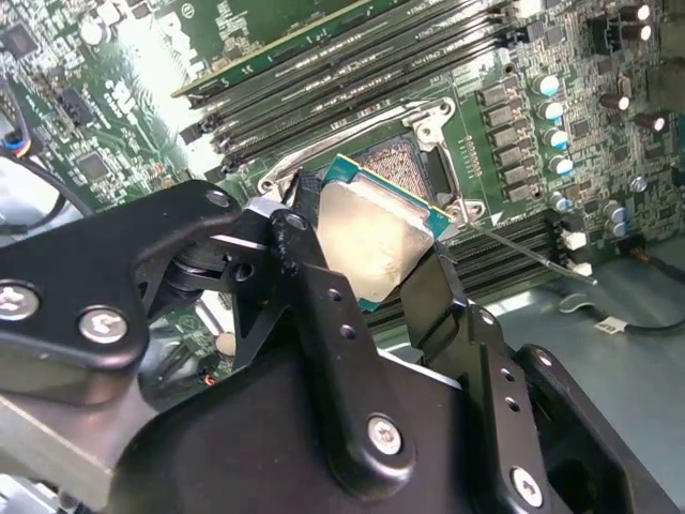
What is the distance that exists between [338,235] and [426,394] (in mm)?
70

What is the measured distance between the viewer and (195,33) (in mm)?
182

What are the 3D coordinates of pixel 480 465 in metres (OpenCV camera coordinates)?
(0.023, 0.035, 0.070)

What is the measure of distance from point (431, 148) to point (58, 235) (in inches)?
6.70

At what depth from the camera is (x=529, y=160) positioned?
21.0 centimetres

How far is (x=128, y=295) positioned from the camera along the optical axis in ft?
0.218

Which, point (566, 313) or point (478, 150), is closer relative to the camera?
point (478, 150)

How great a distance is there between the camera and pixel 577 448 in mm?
93

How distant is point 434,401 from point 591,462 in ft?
0.125

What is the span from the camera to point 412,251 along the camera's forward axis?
14.6cm

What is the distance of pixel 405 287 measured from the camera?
0.153m

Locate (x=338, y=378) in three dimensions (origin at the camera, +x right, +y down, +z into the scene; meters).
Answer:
(0.000, 0.019, 0.067)

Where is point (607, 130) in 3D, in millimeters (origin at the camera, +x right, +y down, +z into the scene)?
(130, -61, 205)

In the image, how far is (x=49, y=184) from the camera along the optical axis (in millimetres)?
225

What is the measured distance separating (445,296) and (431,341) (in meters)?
0.014

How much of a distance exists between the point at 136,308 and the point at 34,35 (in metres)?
0.184

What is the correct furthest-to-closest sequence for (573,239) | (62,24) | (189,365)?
(189,365)
(573,239)
(62,24)

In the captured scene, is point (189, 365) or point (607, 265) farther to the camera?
point (189, 365)

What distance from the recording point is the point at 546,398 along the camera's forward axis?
0.340 ft

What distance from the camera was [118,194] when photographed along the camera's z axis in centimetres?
21.6

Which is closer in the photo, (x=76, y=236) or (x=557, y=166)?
(x=76, y=236)

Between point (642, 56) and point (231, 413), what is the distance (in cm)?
22.8

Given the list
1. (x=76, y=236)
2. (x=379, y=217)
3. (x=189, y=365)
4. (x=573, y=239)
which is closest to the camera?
(x=76, y=236)
